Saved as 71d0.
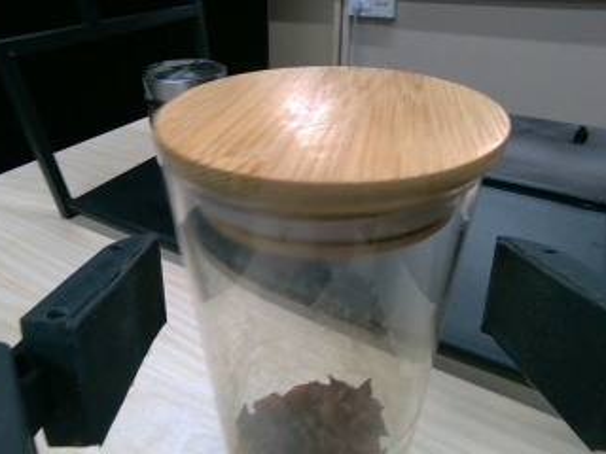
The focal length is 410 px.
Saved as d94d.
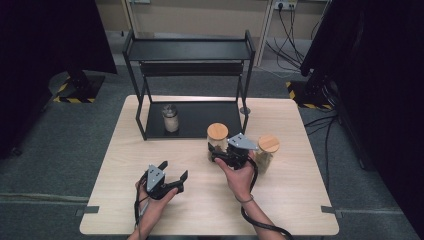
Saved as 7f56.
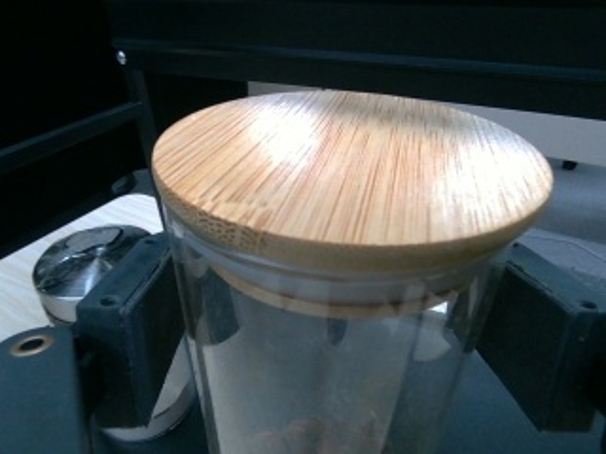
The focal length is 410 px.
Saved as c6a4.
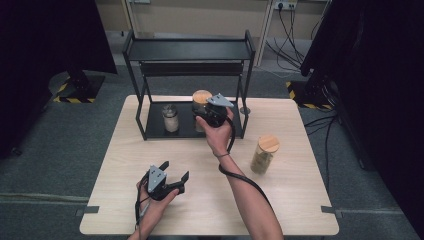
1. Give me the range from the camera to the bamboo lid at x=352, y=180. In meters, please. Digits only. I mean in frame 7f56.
0.065
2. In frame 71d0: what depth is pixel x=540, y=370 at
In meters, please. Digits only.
0.082
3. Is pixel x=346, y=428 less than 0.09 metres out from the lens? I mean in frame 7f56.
yes
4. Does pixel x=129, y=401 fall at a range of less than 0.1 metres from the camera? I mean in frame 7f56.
yes
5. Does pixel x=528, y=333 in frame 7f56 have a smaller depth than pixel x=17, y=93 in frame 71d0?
yes
